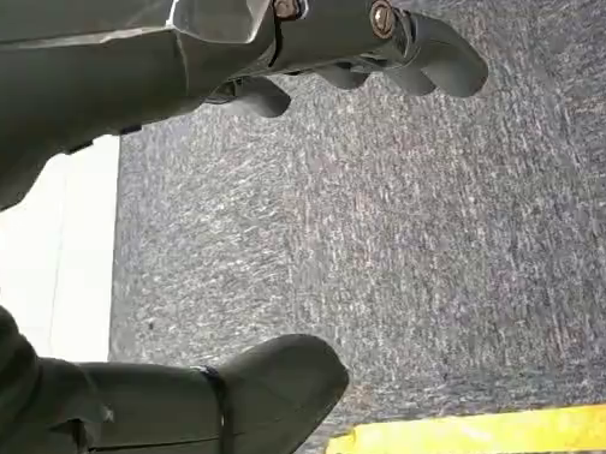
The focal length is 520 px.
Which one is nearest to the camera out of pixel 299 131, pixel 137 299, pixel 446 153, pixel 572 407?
pixel 572 407

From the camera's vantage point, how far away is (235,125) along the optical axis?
3.338 ft

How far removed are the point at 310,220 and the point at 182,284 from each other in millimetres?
353

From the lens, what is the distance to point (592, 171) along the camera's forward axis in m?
0.54

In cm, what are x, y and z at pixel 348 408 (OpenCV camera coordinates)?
(6.5, 25.6, 72.8)

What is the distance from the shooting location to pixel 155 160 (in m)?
1.20

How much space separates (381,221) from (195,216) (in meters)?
0.46

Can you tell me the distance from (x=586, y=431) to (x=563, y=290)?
14.8 centimetres

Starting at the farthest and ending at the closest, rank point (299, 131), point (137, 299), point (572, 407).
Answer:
point (137, 299), point (299, 131), point (572, 407)

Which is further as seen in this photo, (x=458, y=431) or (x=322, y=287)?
(x=322, y=287)

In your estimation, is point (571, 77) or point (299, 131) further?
point (299, 131)

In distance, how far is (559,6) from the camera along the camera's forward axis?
23.64 inches

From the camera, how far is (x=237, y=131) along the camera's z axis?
1010 mm

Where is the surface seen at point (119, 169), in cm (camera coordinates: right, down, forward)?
(-44.8, -14.2, 131.1)

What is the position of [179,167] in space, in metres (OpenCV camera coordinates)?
(-0.260, -0.128, 1.126)

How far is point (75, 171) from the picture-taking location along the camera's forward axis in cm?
123.4

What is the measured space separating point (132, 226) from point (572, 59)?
3.190 ft

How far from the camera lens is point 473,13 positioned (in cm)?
68.7

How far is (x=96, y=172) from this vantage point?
127.1cm

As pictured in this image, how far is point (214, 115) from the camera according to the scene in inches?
42.07

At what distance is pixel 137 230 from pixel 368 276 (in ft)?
2.17

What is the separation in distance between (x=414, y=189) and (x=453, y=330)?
20.1 cm

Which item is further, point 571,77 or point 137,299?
point 137,299
